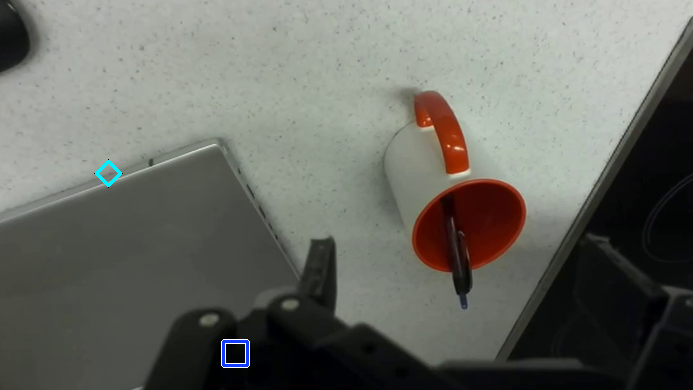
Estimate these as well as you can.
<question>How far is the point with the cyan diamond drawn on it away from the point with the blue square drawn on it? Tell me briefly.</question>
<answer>Straight line: 30.9 cm.</answer>
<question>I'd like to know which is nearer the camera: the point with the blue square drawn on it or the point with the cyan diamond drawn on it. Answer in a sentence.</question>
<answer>The point with the blue square drawn on it is the nearer one.</answer>
